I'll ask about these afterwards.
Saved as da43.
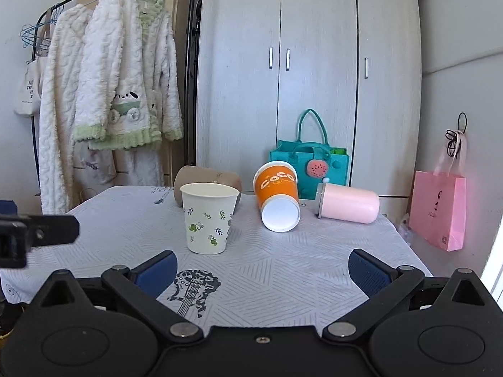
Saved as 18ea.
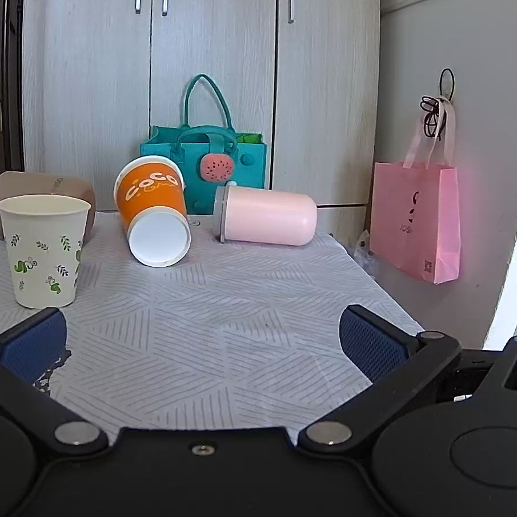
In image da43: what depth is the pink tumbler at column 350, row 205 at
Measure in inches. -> Roughly 17.7 inches.
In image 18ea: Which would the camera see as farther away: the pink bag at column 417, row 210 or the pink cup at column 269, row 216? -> Farther: the pink bag
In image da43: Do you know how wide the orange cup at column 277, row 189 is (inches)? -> 2.8 inches
